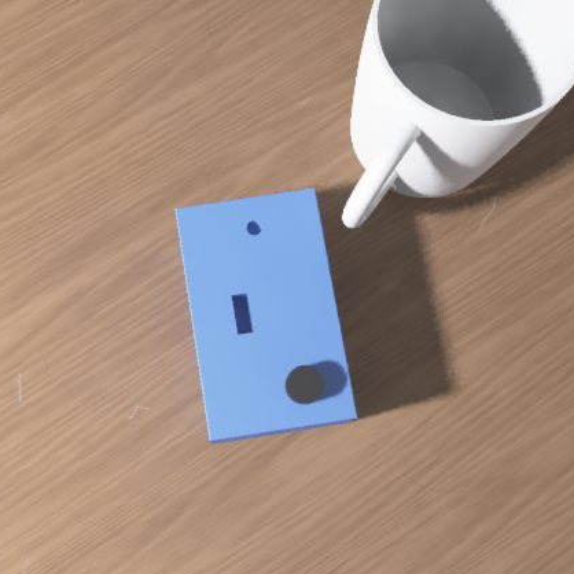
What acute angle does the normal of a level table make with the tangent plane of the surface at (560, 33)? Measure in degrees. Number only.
2
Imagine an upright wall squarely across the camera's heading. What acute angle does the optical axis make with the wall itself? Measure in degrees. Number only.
15
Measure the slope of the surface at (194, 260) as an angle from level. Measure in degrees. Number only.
0
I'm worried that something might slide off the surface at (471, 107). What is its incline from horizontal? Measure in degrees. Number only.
0
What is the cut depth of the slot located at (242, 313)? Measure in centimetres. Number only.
1.1
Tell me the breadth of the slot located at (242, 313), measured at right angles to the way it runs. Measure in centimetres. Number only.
0.8
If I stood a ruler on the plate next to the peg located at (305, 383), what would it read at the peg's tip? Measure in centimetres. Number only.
0.8
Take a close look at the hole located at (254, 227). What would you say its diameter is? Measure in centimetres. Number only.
0.7
